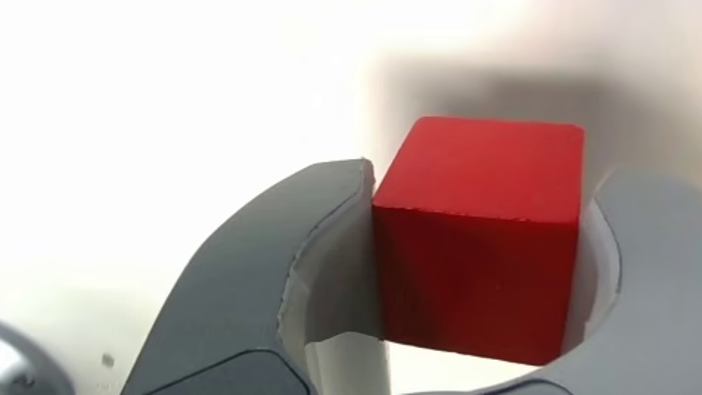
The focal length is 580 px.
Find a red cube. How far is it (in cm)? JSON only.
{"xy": [477, 199], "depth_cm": 10.8}
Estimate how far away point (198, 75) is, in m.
0.218
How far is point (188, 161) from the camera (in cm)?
24.4
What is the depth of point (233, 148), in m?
0.233
